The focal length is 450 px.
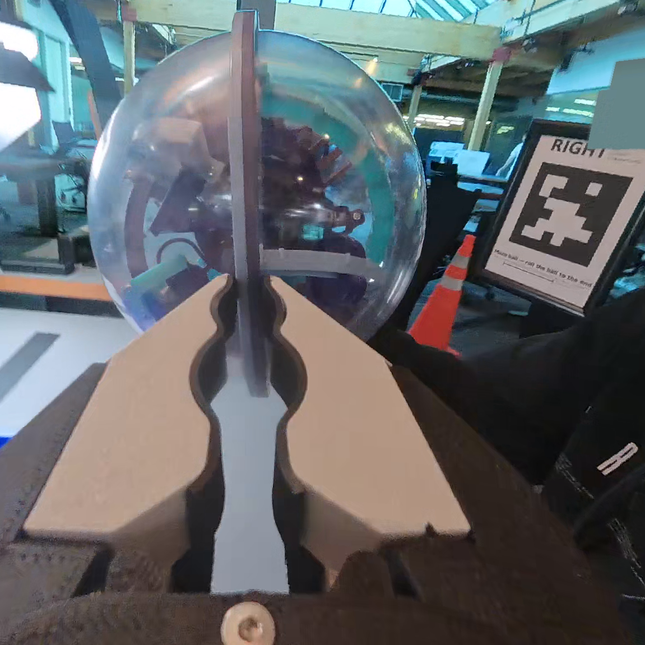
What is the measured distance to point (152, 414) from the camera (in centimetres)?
7.9

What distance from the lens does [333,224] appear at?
16.2 centimetres

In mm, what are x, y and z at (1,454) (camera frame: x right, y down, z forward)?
(-54, 22, 68)

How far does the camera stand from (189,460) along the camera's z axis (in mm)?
72

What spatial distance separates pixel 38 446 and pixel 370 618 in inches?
2.25

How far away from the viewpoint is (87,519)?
0.061m

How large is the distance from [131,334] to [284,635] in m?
0.832

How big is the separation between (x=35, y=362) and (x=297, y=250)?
687mm

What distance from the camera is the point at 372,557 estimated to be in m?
0.062

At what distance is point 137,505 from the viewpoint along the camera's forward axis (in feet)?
0.210

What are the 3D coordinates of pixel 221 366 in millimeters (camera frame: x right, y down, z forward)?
(-25, 11, 106)

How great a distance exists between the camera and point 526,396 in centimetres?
53.7

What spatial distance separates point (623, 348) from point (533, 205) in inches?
20.84

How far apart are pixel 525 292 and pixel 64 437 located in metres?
0.972

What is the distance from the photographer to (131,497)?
6.5 centimetres

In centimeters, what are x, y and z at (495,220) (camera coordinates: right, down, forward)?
(33.4, -20.6, 98.3)

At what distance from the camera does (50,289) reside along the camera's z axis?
82.0cm
